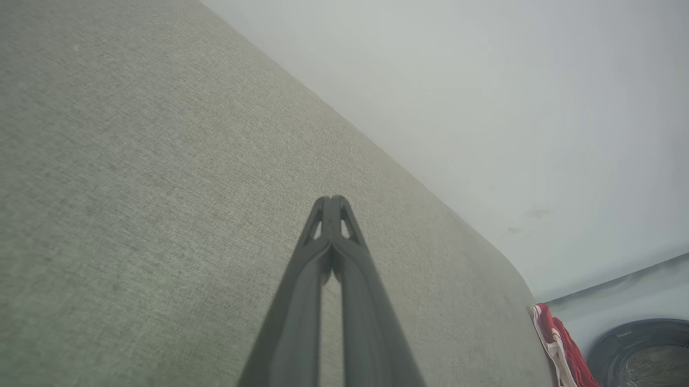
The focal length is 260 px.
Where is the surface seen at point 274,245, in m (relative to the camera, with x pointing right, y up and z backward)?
(-0.054, -0.048, -0.202)

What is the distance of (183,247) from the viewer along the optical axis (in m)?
0.160

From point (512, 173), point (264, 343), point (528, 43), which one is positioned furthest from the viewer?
point (512, 173)

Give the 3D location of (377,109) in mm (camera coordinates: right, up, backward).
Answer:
(81, 181, -644)

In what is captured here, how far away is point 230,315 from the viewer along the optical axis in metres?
0.159

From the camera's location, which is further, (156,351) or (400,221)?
(400,221)

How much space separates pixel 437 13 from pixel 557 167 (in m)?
0.525

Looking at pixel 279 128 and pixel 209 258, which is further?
pixel 279 128

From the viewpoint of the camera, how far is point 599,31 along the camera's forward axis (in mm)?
504

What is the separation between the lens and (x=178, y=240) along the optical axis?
16.1 centimetres

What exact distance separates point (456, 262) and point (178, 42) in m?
0.450

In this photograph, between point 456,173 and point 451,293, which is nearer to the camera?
point 451,293

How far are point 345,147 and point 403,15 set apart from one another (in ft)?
1.119

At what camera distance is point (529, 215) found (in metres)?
0.808

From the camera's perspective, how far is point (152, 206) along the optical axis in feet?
0.526

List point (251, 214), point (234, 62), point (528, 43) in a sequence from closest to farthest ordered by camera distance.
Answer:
point (251, 214)
point (234, 62)
point (528, 43)

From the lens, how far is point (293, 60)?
59.2cm

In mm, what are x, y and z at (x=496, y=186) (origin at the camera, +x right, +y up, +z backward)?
(438, -9, -752)

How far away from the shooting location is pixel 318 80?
2.020 feet

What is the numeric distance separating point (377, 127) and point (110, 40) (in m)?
0.543

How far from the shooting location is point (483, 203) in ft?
2.612

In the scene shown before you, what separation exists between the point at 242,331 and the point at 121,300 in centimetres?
6.7

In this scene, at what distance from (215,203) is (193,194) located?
16 millimetres
